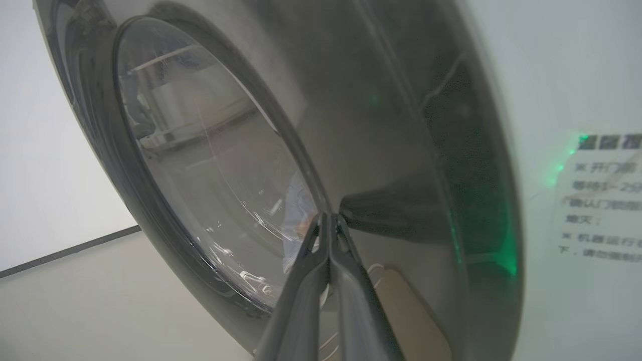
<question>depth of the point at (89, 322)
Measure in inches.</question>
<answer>30.4 inches.</answer>
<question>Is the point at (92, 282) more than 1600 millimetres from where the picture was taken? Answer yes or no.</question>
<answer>No.</answer>
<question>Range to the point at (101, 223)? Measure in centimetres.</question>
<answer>129.8 centimetres.</answer>
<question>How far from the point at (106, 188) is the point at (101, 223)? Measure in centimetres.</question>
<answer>21.7 centimetres.</answer>
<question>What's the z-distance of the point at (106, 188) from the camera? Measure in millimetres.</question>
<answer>1247 millimetres.</answer>
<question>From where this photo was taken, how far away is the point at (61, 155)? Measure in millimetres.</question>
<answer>1166 millimetres.</answer>
